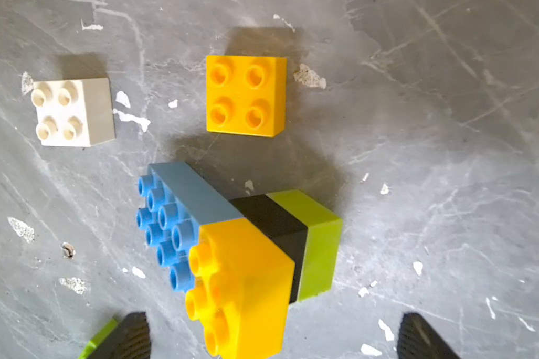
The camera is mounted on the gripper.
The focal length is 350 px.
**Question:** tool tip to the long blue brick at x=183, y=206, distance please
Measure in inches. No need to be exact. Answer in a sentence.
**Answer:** Measured from the fingertips, the long blue brick at x=183, y=206 is 2 in away.

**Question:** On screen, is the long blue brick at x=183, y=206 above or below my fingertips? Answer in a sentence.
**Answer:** In the image, the long blue brick at x=183, y=206 is above the fingertips.

